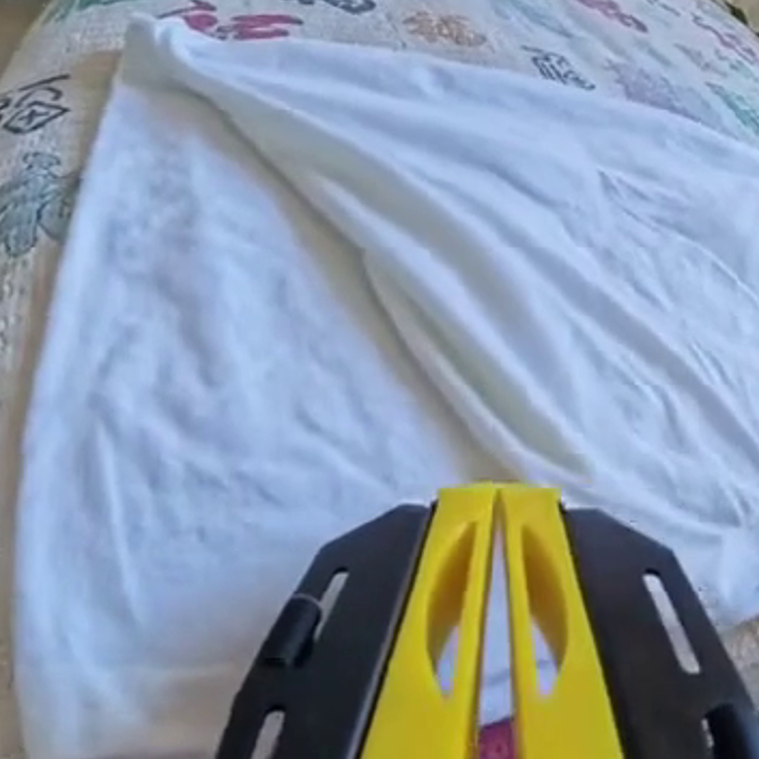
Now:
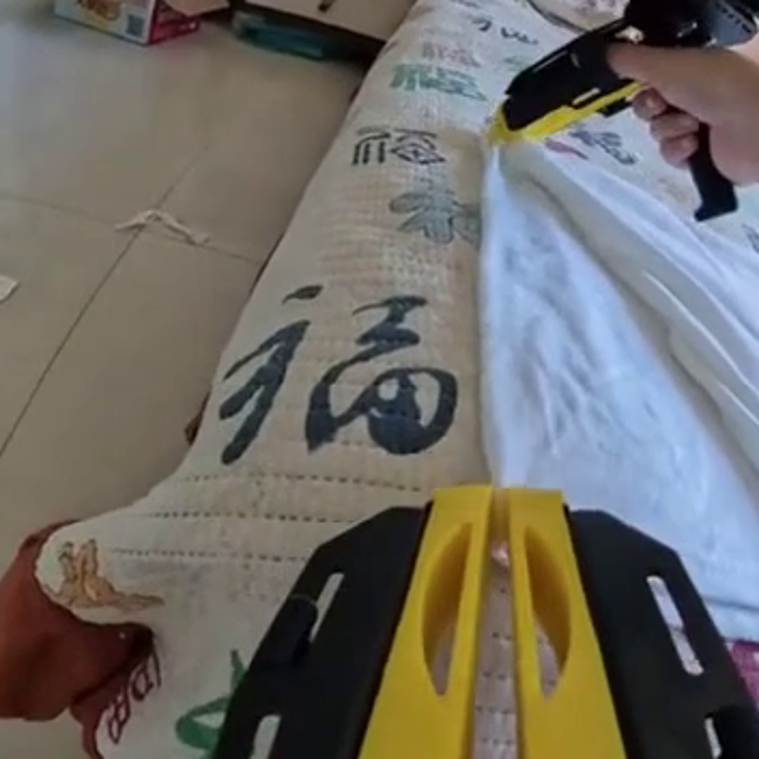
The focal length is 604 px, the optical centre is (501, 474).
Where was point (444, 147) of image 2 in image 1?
[73, 89]
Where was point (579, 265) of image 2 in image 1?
[223, 202]
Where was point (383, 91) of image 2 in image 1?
[39, 31]
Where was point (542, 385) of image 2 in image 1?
[108, 464]
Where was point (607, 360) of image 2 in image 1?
[240, 355]
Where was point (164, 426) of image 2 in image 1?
out of view
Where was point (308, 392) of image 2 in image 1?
out of view
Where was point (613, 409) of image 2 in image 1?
[231, 449]
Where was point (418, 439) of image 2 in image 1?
out of view
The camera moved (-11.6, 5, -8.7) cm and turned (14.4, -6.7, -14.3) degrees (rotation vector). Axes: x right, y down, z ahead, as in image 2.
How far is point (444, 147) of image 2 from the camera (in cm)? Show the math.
Same point in image 1: (73, 89)
Lens distortion: too large to triangulate
Depth ≈ 41.9 cm
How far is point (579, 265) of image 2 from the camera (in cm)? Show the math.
Same point in image 1: (223, 202)
Lens distortion: too large to triangulate
Depth ≈ 36.4 cm
